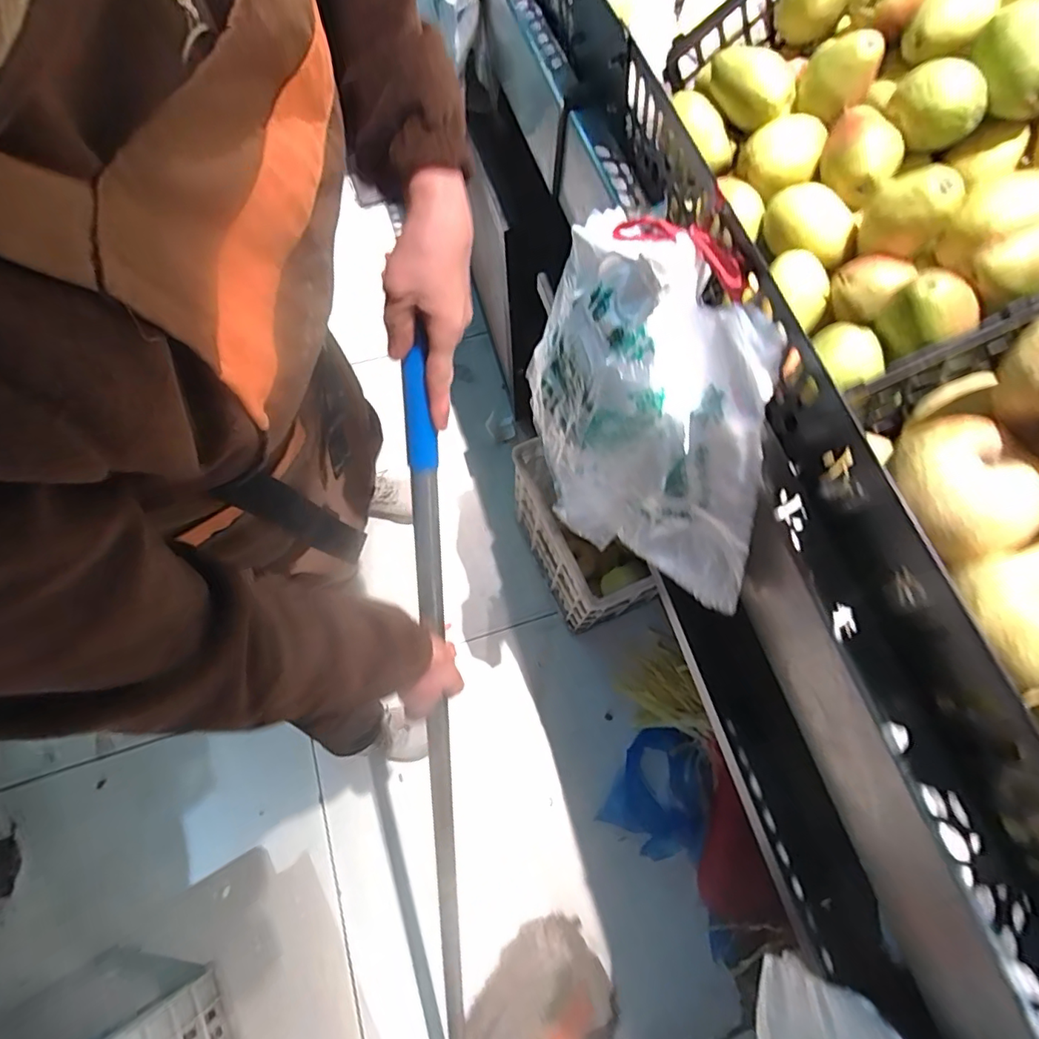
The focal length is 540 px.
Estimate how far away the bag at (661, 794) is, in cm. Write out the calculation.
Opposite edges: (654, 727), (654, 860)
Actual span: about 26.5 cm
Span in pixels = 860 - 727 = 133 px
Depth = focal length * actual span / span in pixels = 540 * 26.5 / 133 = 107.6 cm
